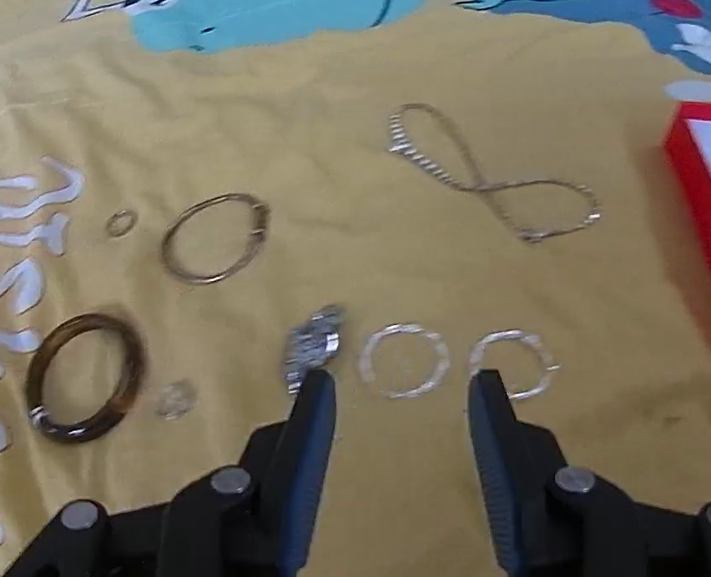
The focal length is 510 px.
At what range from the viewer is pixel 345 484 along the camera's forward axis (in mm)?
206

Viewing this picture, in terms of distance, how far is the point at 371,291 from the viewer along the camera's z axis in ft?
0.862

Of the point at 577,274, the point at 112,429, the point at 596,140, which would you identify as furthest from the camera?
the point at 596,140

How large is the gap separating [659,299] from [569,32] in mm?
266

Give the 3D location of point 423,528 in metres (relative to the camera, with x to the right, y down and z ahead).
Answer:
(0.026, 0.098, 0.192)

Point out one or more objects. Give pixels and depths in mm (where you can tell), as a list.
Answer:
- silver chain (482,188)
- silver brooch (315,348): 247 mm
- gold bangle (214,239)
- dark brown bangle (85,377)
- small ring (123,223)
- red box (703,181): 242 mm

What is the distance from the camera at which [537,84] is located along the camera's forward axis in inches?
13.32

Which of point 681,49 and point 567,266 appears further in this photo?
point 681,49

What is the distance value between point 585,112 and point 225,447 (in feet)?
1.013

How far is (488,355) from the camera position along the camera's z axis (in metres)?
0.235

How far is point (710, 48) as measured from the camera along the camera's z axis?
0.349 metres

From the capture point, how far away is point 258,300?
0.873 feet

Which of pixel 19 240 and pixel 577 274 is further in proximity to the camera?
pixel 19 240

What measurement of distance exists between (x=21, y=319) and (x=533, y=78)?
38.9 cm

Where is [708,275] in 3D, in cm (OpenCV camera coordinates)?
(19.7, -0.4, 23.8)

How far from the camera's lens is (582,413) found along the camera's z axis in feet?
0.695

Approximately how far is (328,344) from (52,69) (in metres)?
0.438

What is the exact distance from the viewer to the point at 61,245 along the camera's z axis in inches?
11.80
